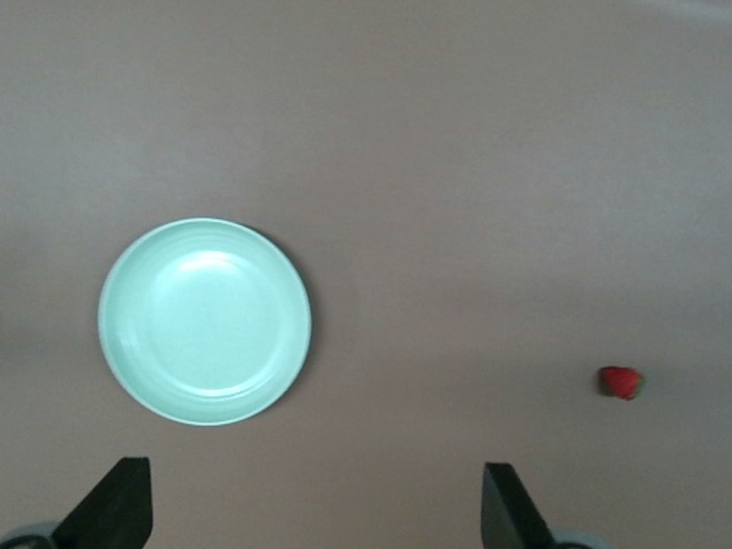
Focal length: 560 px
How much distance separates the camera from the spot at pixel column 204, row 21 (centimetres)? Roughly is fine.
53 cm

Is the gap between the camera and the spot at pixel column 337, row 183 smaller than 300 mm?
no

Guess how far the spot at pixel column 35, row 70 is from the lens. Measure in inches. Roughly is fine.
21 in

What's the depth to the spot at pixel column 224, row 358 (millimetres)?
548 mm

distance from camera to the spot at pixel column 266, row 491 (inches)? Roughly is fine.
22 in

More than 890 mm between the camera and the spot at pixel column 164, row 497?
no

